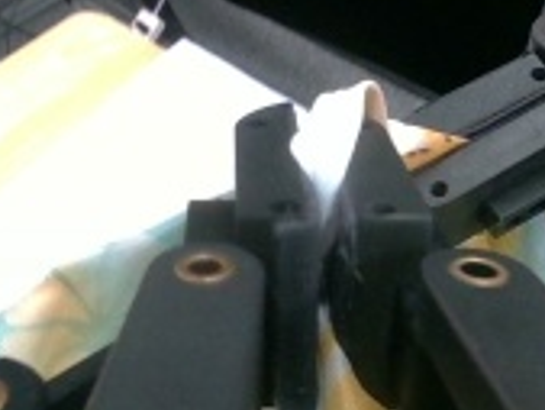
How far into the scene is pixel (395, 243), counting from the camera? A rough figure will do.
9 centimetres

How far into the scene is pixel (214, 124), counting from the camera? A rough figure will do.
54 centimetres

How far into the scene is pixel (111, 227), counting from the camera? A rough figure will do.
46 centimetres

